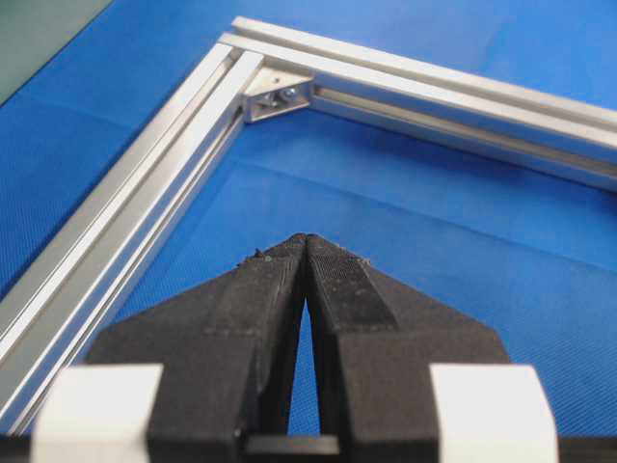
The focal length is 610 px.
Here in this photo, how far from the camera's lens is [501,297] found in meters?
0.258

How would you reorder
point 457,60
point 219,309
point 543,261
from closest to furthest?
point 219,309 → point 543,261 → point 457,60

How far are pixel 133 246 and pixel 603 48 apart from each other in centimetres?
31.1

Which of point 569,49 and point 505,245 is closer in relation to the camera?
point 505,245

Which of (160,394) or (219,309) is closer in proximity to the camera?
(160,394)

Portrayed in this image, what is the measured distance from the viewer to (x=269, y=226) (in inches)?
11.06

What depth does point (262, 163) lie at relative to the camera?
0.307m

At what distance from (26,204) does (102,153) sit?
0.045m

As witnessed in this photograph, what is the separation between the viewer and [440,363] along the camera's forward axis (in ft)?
0.229

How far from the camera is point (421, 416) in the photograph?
0.063 metres

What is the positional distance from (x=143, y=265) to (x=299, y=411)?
90 millimetres

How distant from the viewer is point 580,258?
0.894ft

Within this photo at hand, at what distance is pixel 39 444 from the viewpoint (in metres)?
0.062

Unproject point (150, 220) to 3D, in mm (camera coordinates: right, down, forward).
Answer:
(-62, -3, 260)

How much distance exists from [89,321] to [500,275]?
172 mm

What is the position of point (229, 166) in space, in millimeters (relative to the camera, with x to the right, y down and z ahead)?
(-34, -30, 306)

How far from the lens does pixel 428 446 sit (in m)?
0.061

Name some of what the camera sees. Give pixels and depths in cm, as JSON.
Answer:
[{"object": "corner bracket", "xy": [281, 94], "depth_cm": 31.9}]
